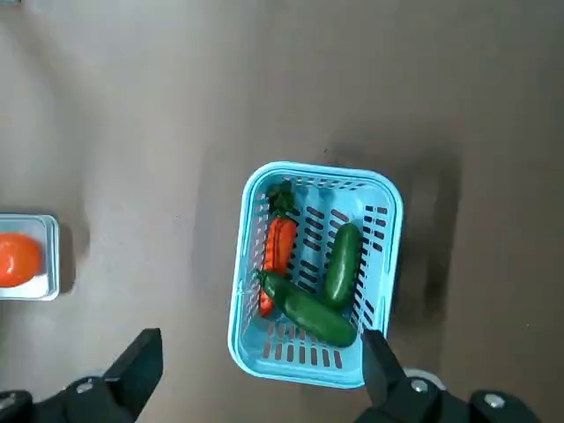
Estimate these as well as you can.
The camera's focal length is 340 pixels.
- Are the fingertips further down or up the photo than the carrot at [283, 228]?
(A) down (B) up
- A
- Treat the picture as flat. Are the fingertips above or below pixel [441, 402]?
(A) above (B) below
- A
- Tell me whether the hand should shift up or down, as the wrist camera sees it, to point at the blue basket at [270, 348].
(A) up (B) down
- B
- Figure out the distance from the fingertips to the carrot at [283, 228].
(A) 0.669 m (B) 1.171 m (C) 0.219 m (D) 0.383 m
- D
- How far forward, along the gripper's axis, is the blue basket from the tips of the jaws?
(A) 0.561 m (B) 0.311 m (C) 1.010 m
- B
